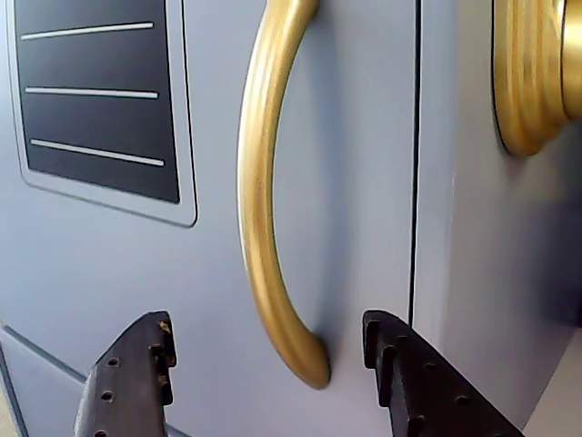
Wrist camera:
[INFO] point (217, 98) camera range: 19 centimetres
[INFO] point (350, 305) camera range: 18 centimetres
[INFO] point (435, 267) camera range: 17 centimetres
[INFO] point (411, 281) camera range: 17 centimetres
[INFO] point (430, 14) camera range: 14 centimetres
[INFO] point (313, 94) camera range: 17 centimetres
